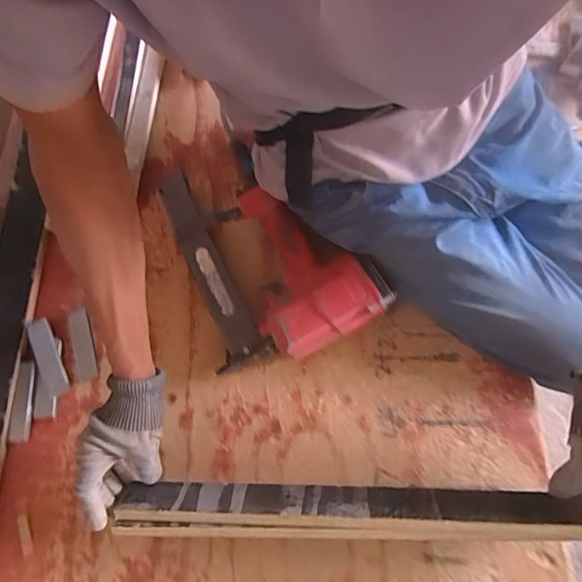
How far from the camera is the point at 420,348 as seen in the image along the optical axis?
1.949 feet

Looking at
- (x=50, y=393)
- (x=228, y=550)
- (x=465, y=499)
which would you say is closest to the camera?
(x=465, y=499)

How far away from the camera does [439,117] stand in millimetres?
463

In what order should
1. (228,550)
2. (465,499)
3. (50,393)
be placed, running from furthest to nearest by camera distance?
(50,393) > (228,550) > (465,499)

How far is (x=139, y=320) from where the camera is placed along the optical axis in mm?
485

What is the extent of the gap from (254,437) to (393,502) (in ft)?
0.613

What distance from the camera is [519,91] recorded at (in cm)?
53.6

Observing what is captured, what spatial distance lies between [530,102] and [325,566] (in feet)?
1.983

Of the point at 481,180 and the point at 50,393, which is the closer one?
the point at 481,180

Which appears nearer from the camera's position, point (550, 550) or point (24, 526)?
point (550, 550)

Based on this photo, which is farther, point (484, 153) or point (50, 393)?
point (50, 393)

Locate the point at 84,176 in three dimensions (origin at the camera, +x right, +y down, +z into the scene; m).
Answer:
(-0.183, -0.102, 0.395)

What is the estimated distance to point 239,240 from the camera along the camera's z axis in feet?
2.185

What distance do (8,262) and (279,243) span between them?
440mm

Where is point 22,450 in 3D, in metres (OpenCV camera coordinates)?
(-0.360, 0.214, 0.596)

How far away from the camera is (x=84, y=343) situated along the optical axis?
630 millimetres

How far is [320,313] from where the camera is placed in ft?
1.791

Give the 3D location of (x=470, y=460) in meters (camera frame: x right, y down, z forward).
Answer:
(0.217, 0.205, 0.540)

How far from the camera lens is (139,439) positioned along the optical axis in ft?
1.547

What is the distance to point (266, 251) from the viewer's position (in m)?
0.665

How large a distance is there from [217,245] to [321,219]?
181 millimetres

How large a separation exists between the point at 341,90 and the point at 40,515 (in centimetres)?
60.2

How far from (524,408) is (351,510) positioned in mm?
260
